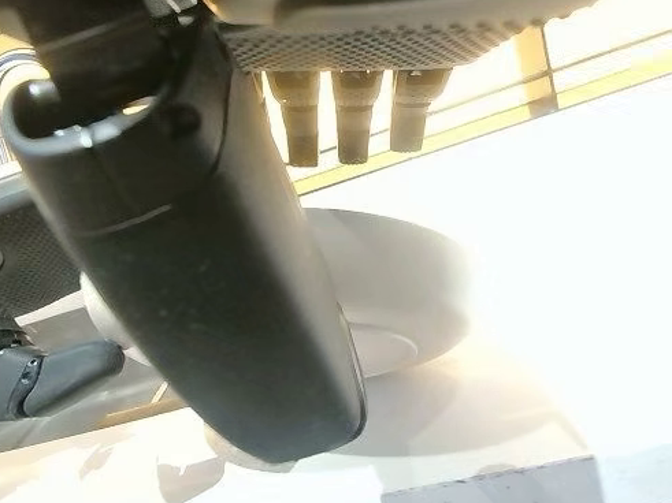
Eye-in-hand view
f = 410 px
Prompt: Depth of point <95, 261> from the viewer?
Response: 6.4cm.

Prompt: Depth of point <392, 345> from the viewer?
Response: 17.5cm.

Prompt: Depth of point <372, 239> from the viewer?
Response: 15.0cm.

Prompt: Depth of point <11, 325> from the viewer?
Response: 17.2cm.

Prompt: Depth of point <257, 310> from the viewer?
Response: 7.4cm.

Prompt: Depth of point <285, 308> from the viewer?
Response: 7.8cm.

